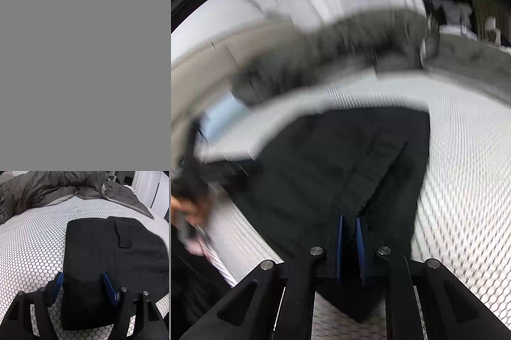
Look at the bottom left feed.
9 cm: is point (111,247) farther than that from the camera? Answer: yes
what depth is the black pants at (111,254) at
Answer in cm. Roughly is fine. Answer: 15 cm
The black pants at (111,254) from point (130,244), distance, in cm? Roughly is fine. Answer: 6 cm
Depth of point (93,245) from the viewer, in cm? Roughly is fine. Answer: 17 cm
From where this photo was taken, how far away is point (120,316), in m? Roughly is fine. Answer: 0.04 m
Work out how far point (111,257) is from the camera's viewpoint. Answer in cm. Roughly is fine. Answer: 15 cm
